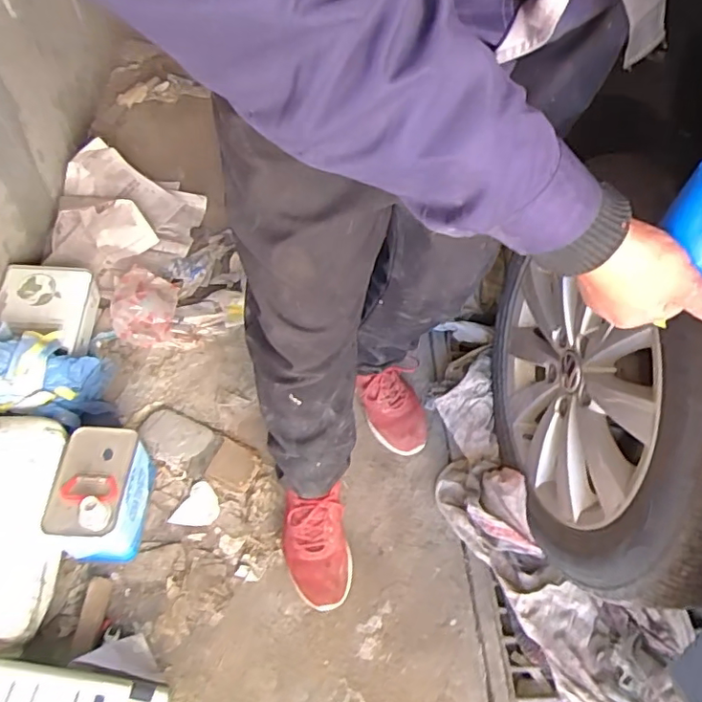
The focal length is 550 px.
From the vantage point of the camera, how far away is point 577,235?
384 mm

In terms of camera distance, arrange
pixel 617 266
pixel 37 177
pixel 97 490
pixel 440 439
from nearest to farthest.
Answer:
pixel 617 266 < pixel 97 490 < pixel 440 439 < pixel 37 177

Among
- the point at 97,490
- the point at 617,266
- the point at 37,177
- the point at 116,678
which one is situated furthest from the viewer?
the point at 37,177

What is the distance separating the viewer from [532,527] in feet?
2.933

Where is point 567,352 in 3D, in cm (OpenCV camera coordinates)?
(32.0, 0.2, 81.4)

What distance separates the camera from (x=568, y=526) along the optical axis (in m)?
0.777

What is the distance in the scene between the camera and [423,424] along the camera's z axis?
1.059m

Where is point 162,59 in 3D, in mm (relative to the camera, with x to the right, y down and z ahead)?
(-561, -865, 1583)

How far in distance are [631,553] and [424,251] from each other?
0.413 meters

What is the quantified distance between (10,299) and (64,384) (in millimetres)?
227

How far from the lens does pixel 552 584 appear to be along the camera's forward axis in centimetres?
88.2

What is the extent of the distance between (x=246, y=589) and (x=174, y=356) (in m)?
0.497

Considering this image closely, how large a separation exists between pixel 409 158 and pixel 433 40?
0.062 meters

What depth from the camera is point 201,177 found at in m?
1.467

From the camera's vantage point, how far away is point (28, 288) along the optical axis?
105.2 centimetres

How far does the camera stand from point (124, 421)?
41.09 inches

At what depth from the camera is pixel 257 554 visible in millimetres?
953

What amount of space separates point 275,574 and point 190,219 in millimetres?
854

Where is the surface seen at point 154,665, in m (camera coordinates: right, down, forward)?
(-0.302, 0.481, 0.852)

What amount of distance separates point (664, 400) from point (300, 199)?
43.4 centimetres

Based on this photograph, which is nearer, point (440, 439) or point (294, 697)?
point (294, 697)

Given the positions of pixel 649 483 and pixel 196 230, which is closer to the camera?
pixel 649 483

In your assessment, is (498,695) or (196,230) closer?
(498,695)
